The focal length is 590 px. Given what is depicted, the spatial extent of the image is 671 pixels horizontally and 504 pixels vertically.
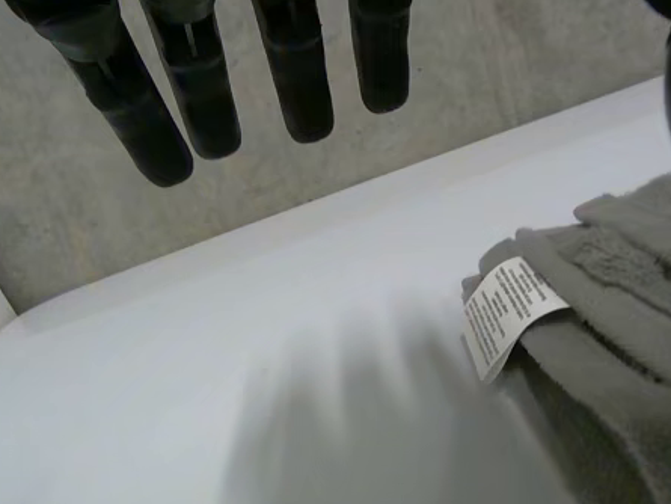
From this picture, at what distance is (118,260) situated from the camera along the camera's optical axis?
0.656 metres

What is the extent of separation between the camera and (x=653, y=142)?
39.0cm

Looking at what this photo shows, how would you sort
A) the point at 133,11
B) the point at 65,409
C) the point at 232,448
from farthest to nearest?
1. the point at 133,11
2. the point at 65,409
3. the point at 232,448

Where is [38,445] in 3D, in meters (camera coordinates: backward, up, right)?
(-0.302, -0.097, -0.148)

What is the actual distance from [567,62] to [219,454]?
1.780 ft

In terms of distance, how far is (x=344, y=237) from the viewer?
0.451 m

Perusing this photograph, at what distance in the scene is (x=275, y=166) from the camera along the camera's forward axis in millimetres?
630

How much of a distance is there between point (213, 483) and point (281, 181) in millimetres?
452

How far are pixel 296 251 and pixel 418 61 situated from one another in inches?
10.21

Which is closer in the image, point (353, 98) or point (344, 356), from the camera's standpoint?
point (344, 356)

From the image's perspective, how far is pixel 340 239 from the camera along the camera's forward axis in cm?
45.1

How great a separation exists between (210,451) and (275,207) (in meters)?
0.429

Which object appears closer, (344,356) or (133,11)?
(344,356)

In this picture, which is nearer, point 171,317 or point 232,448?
point 232,448

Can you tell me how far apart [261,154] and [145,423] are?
39.1cm

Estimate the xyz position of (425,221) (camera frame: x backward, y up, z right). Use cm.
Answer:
(-41.0, 2.1, 6.3)

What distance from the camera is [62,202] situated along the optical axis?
0.639 m

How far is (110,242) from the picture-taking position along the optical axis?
65.1cm

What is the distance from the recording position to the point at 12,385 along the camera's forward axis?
41.5cm

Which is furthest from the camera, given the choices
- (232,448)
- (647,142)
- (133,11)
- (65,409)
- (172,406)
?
(133,11)

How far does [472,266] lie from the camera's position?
0.997 feet

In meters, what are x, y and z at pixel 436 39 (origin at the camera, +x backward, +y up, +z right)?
(-0.596, 0.209, 0.101)

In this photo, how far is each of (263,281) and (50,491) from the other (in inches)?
7.88
